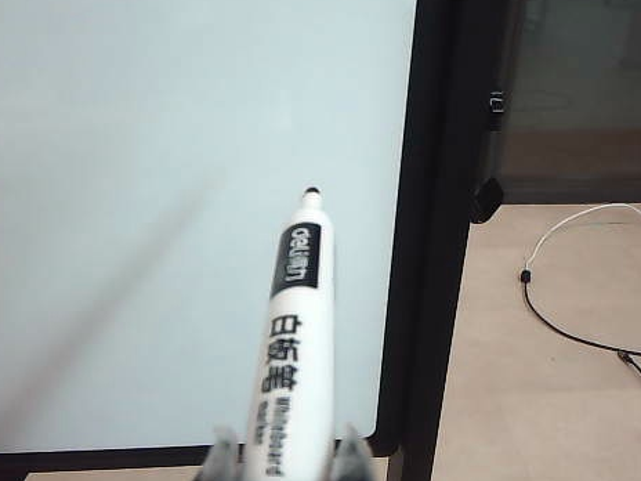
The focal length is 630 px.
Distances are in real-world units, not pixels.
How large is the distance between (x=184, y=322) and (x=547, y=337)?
145.0 cm

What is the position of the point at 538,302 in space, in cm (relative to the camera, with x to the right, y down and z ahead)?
(61.6, 17.4, 177.1)

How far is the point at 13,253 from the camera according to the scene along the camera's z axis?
0.33 m

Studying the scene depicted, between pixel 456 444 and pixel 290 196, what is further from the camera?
pixel 456 444

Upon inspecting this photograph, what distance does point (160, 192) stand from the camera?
31.5cm

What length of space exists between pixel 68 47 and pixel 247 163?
0.309ft

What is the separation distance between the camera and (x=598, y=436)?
132.7cm

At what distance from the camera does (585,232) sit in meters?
2.14

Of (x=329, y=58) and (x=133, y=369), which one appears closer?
(x=329, y=58)

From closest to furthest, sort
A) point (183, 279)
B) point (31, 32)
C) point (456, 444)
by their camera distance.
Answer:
point (31, 32), point (183, 279), point (456, 444)

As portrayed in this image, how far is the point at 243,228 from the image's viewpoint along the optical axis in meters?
0.33

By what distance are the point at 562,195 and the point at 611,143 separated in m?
0.25

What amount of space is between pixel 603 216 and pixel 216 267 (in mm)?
2201

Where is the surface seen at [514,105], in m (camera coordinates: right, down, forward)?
(0.670, -0.465, 2.130)

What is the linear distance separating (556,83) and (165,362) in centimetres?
205.1

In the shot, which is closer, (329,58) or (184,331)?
(329,58)

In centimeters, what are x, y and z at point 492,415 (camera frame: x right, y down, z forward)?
(37.1, 37.6, 136.7)

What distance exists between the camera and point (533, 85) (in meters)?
2.10

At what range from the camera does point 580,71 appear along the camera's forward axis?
82.52 inches

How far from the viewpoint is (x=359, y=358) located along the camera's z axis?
0.37m

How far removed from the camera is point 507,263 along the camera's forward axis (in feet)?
6.39

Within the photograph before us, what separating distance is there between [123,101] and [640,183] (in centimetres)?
242.7

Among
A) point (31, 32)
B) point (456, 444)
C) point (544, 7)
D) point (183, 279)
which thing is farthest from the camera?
point (544, 7)
